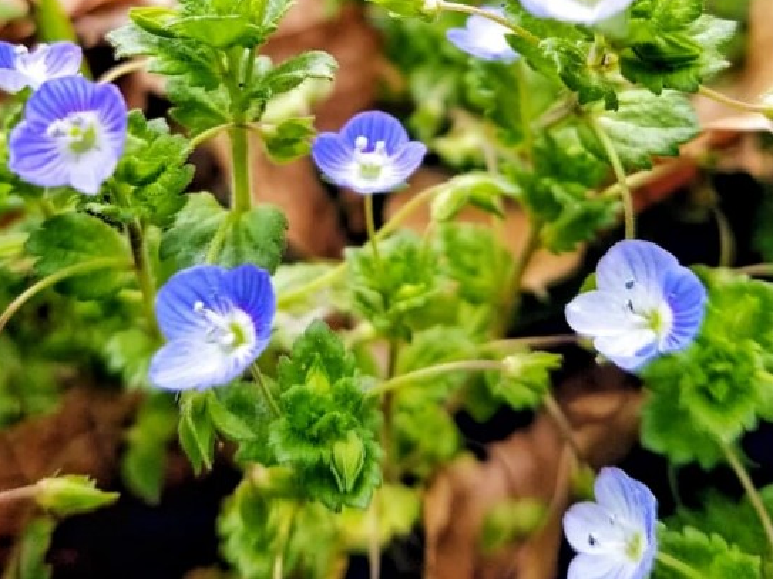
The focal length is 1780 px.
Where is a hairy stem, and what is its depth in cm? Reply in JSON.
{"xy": [37, 290], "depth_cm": 14.0}
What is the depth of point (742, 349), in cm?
14.1
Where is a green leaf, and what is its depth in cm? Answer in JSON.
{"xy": [229, 231], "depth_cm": 14.0}
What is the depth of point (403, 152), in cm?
14.2
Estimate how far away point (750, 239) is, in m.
0.17
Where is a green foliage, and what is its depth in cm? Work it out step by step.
Position in the image: (326, 423)
Edges: (309, 326), (342, 505)
Size in the image = √((342 - 309)² + (505 - 326)²) = 182 px
True size ≈ 1.4 cm
Distance = focal length · true size / size in the image = 1780 · 1.4 / 182 = 13.7 cm
